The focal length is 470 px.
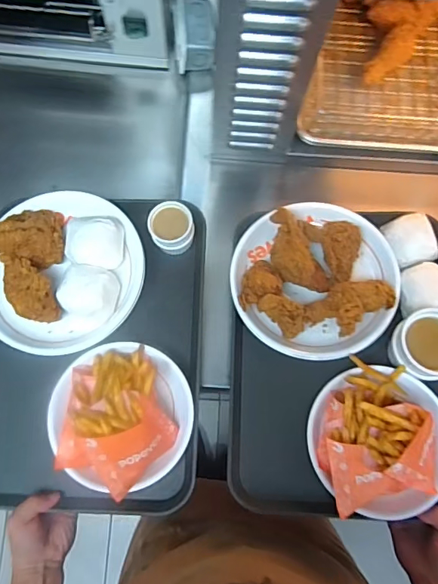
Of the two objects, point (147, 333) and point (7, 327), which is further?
point (147, 333)

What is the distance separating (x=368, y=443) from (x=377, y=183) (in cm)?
53.0

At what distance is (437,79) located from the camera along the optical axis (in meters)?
0.72

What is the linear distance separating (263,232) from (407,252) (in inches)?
7.67

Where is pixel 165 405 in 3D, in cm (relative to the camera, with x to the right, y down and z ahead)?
(-6.6, 14.1, 57.9)

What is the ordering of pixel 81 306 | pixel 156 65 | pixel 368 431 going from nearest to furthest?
pixel 368 431 < pixel 81 306 < pixel 156 65

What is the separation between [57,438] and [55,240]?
249 mm

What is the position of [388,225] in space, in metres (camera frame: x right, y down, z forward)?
(0.236, -0.092, 0.653)

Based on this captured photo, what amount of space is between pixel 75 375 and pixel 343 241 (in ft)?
1.25

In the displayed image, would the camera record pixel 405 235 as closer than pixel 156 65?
Yes

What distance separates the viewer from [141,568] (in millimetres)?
536

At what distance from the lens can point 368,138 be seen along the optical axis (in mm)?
696

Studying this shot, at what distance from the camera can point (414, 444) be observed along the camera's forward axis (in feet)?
1.75

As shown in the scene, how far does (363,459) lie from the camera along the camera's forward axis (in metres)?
0.53

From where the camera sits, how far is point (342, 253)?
0.62m

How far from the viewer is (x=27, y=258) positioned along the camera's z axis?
604 millimetres

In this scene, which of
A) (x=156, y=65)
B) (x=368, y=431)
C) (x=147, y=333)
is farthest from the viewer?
(x=156, y=65)

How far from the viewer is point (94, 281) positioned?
578 millimetres

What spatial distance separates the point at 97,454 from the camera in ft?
1.71

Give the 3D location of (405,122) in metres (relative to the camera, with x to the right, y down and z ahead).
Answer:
(0.274, -0.249, 0.687)

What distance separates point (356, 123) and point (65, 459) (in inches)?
23.82

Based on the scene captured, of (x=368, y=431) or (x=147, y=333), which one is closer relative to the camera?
(x=368, y=431)

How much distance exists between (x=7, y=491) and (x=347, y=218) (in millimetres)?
576
